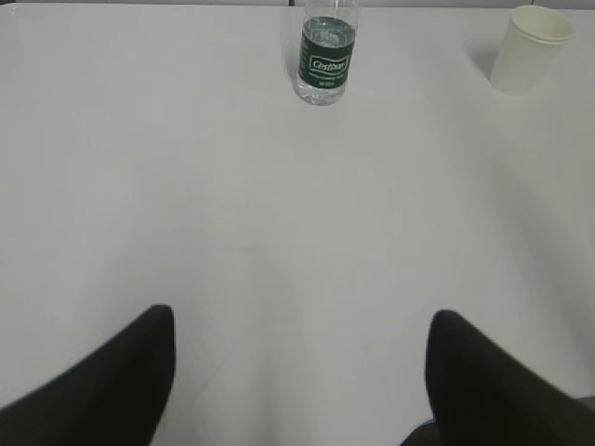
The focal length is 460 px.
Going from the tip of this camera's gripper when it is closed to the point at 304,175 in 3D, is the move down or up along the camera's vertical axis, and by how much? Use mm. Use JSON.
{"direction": "up", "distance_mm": 66}

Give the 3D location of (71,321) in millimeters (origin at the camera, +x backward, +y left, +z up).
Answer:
(-359, 176, -88)

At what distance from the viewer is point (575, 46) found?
0.666 meters

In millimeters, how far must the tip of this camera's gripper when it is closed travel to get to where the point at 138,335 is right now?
43

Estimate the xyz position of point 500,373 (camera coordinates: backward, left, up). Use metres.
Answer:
(-0.087, -0.038, -0.031)

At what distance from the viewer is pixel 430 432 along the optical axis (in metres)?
0.327

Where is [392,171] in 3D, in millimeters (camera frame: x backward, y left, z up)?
(-485, -101, 38)

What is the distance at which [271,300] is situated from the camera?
1.250ft

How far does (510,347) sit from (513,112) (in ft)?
1.019

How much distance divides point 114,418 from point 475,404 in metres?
0.070

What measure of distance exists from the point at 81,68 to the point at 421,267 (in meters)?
0.459

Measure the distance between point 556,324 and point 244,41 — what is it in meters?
0.492

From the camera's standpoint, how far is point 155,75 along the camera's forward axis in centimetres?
56.0

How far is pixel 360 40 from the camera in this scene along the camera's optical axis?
641mm

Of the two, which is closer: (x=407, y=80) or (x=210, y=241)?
(x=210, y=241)

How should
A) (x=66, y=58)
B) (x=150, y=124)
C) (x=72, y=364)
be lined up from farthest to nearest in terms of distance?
(x=66, y=58) → (x=150, y=124) → (x=72, y=364)

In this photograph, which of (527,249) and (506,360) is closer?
(506,360)

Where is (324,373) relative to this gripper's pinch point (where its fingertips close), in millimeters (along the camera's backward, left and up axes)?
(-226, -18, -94)

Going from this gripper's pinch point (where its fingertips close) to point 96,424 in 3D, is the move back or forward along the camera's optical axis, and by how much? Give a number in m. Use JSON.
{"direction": "back", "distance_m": 0.044}

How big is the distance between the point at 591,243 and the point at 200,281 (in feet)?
1.207

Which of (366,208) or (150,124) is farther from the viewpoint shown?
(150,124)

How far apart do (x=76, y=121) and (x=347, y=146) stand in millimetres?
296

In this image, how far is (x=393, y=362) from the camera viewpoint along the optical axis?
0.355m

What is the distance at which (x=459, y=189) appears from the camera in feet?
1.558

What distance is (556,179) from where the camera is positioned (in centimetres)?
49.3

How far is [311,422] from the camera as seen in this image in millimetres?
325

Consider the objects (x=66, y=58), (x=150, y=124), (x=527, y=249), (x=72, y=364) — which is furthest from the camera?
(x=66, y=58)
